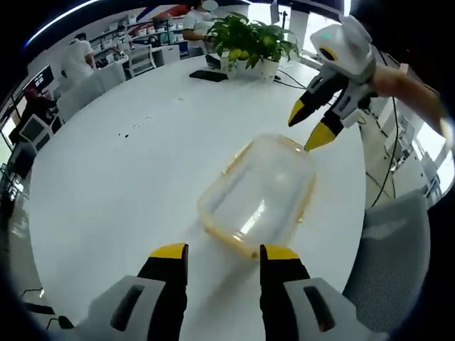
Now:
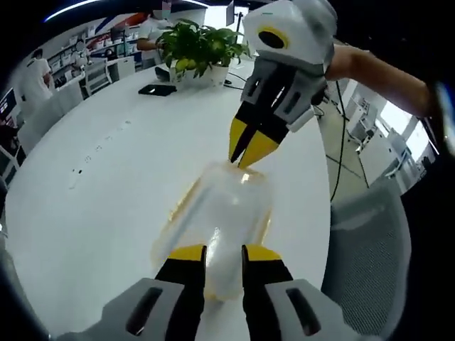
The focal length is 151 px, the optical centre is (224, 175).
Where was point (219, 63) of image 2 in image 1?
[269, 58]
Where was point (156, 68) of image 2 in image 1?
[207, 56]
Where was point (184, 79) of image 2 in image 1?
[235, 69]
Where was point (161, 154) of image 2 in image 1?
[212, 130]
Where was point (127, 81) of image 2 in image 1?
[176, 65]
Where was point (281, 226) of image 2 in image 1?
[319, 217]
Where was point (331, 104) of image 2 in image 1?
[372, 117]
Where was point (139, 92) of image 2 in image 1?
[190, 76]
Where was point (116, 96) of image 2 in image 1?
[166, 77]
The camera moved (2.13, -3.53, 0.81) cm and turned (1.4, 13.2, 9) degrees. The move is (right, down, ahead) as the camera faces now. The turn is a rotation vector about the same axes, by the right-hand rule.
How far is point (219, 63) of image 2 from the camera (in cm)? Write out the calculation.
Match in image 1: (269, 58)
Lens distortion: too large to triangulate
Depth ≈ 51.2 cm
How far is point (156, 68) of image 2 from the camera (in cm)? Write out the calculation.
Match in image 1: (207, 56)
Lens distortion: too large to triangulate
Depth ≈ 56.0 cm
